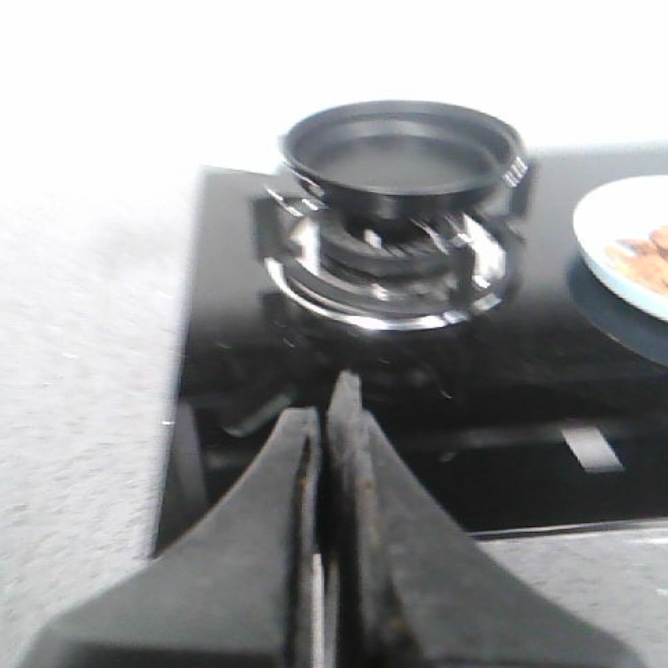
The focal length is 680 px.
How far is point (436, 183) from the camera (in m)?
0.449
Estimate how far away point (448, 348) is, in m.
0.421
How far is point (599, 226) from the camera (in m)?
0.523
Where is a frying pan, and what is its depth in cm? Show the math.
Location: (393, 159)
Endpoints: (290, 167), (523, 150)
Span in the image = √((523 - 290)² + (167 - 150)²) = 234 px
Physical span ≈ 15.7 cm
Distance from the camera = focal length · physical span / span in the image = 680 · 15.7 / 234 = 45.6 cm
